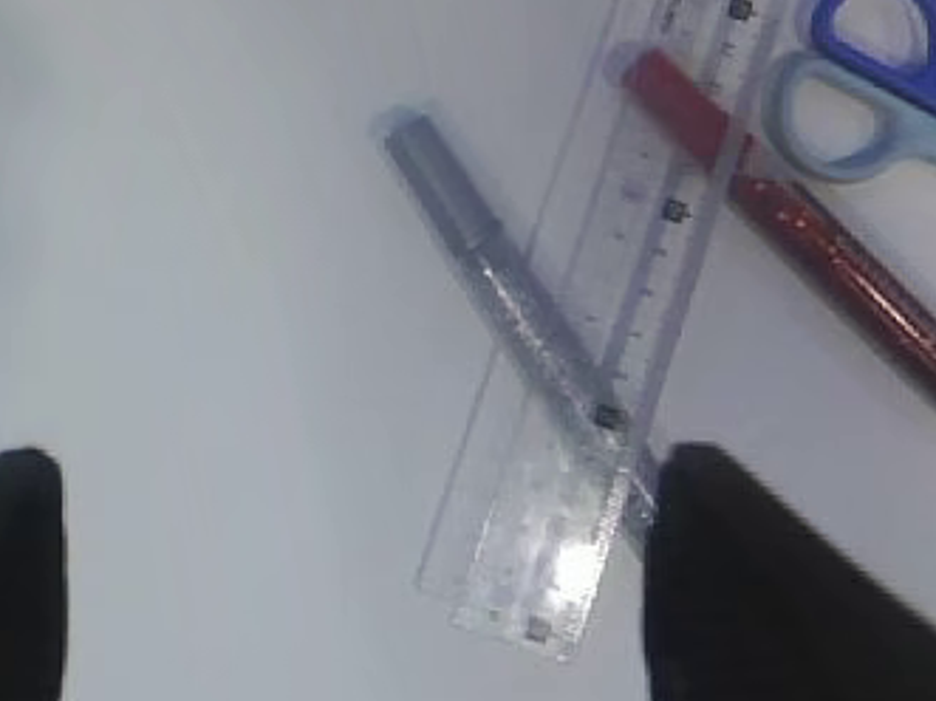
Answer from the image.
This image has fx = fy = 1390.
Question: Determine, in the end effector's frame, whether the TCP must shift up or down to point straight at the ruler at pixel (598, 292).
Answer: down

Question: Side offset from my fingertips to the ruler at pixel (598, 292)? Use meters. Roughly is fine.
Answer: 0.06 m to the right

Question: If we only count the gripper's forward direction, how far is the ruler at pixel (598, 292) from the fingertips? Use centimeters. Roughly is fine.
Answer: 20 cm

